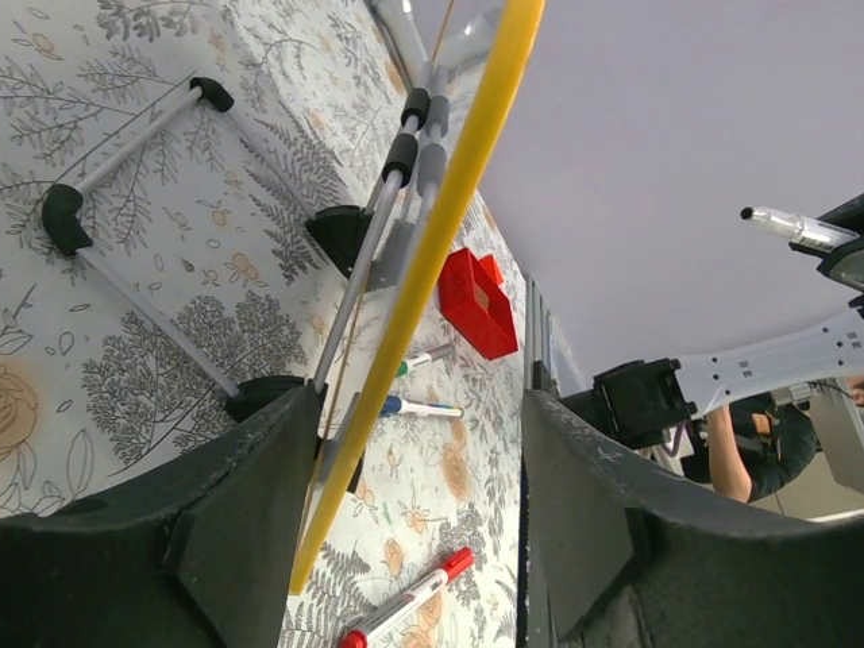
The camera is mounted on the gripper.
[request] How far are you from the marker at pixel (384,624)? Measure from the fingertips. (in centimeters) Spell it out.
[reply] Eighteen centimetres
